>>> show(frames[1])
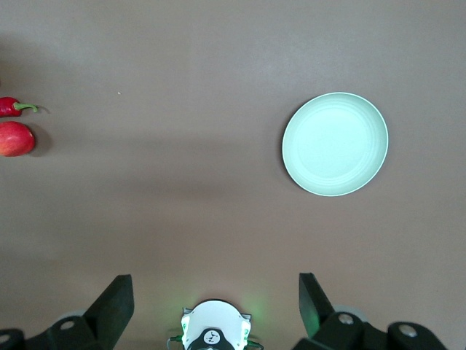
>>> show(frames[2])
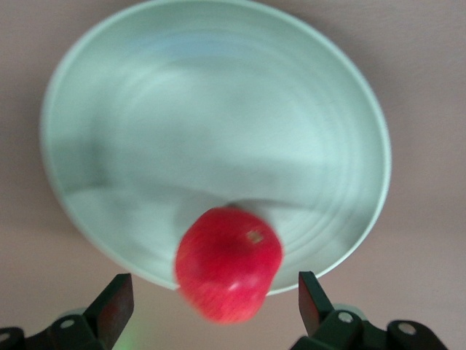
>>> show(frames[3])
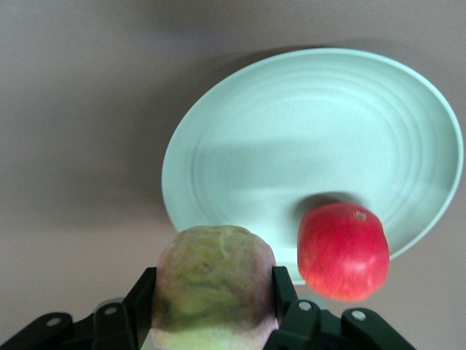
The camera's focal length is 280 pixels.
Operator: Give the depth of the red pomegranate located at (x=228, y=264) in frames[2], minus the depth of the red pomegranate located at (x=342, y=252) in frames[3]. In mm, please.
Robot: -41 millimetres.
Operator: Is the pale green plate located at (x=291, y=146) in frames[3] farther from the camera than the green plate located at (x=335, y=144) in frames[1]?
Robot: Nope.
